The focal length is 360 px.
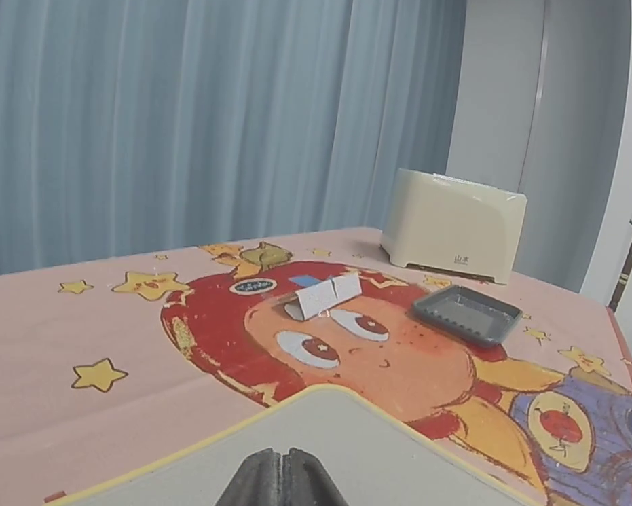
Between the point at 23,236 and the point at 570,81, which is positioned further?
the point at 570,81

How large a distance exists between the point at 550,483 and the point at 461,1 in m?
2.991

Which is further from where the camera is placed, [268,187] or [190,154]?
[268,187]

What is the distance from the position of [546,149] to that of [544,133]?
109mm

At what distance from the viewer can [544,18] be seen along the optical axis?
2058 millimetres

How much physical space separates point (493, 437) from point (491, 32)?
9.730ft

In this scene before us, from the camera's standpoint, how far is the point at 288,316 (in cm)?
34.2

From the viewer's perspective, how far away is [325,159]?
4.915ft

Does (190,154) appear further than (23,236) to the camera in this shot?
Yes

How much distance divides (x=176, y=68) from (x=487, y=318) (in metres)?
0.954

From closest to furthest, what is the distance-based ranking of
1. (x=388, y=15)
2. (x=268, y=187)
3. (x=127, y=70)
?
(x=127, y=70) < (x=268, y=187) < (x=388, y=15)

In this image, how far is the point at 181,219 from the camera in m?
1.027

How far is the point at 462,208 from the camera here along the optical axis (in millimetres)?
568

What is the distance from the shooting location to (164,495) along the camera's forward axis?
128mm

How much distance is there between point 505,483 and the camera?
172 millimetres

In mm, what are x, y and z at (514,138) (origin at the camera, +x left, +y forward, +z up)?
(-1419, 2331, 818)

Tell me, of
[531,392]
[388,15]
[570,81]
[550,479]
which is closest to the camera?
[550,479]

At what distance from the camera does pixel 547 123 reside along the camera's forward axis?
218.0 cm

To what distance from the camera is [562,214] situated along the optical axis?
2.190m

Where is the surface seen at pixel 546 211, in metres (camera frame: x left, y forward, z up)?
(-1.598, 2.255, 0.299)

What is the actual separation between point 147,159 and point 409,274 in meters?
0.748

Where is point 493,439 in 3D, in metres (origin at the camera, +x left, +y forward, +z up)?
(-0.124, 0.211, -0.124)

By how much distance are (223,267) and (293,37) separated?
107.4 cm
